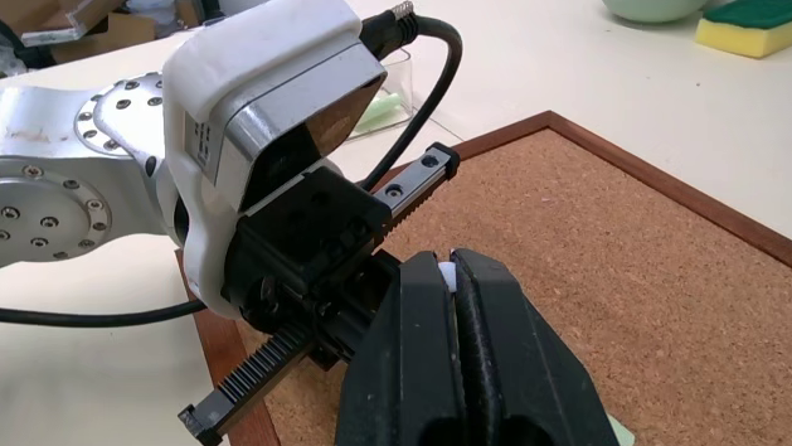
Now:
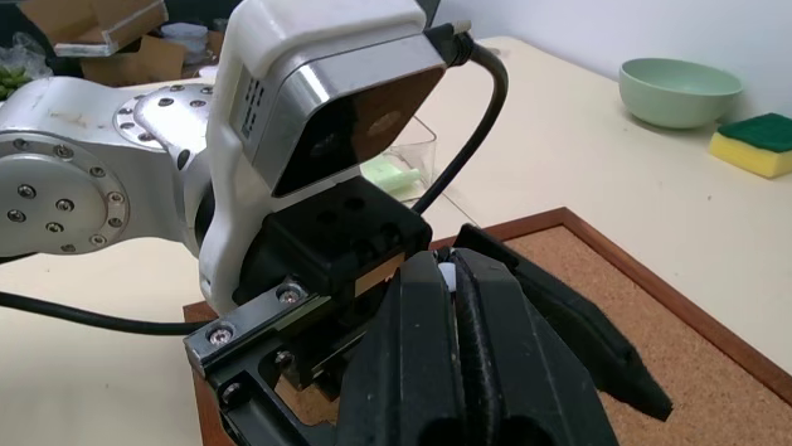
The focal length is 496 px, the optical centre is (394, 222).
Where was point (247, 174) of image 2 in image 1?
moved
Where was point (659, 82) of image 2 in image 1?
out of view
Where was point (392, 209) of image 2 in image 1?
moved
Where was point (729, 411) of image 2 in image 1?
[725, 277]
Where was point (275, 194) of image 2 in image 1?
moved
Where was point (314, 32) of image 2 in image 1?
moved
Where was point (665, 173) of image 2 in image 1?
[651, 67]
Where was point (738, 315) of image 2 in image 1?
[732, 191]
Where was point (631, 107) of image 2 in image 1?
[613, 7]
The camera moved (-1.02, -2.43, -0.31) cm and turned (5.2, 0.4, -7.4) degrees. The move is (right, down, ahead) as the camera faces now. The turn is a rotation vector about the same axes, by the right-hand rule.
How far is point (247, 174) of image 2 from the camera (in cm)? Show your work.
Match in image 1: it moved, so can't triangulate
Estimated depth ≈ 12.7 cm
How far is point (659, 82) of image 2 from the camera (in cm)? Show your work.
Match in image 1: out of view, so can't triangulate
Estimated depth ≈ 61.8 cm
